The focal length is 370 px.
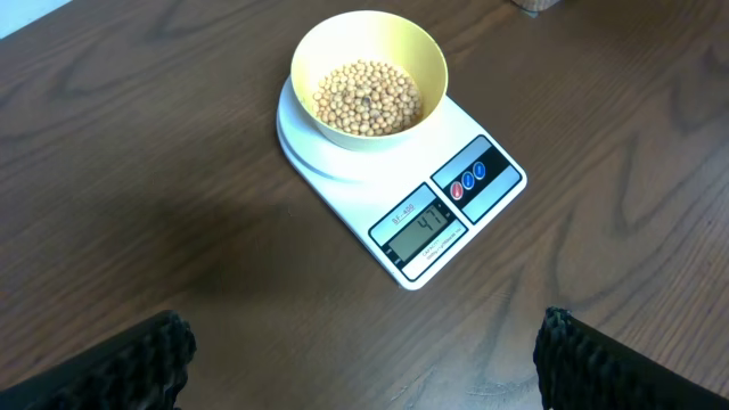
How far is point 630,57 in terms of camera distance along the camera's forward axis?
400 millimetres

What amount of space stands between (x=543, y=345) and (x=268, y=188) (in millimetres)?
276

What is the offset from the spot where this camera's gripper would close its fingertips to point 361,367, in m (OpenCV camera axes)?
(-0.004, 0.090, 0.186)

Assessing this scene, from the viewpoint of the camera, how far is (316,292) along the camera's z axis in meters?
0.300

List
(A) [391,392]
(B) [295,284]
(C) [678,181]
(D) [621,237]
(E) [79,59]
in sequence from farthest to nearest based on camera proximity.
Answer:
(E) [79,59] → (C) [678,181] → (D) [621,237] → (B) [295,284] → (A) [391,392]

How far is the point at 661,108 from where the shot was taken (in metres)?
0.377

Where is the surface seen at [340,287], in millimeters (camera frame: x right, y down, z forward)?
(-23, 67, 302)

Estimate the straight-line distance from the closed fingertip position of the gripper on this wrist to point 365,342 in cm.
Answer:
20.6

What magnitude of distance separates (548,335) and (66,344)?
1.120 feet

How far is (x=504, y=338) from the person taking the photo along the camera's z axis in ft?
0.959

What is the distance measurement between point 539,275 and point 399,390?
0.491 feet

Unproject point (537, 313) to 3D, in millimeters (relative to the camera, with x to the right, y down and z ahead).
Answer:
(138, 88, 300)

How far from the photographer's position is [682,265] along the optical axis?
0.319m

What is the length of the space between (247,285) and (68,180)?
193 mm

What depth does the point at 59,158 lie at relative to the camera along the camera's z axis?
33.5cm

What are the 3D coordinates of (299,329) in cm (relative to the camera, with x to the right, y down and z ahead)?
(-5.4, 9.7, 28.9)

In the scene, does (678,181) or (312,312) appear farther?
(678,181)

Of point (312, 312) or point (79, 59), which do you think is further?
point (79, 59)

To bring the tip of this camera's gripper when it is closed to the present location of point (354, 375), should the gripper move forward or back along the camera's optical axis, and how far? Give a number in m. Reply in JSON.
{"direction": "forward", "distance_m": 0.184}

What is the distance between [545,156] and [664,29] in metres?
0.237

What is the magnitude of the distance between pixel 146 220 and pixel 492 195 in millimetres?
299

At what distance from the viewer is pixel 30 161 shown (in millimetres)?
333

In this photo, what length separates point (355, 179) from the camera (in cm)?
30.0

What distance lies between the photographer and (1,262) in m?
0.300

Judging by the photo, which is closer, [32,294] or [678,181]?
[32,294]

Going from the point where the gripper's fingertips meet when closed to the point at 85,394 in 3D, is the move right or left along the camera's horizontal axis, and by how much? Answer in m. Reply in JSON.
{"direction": "left", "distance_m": 0.046}

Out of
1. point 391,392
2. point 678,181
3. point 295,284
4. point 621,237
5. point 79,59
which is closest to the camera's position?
point 391,392
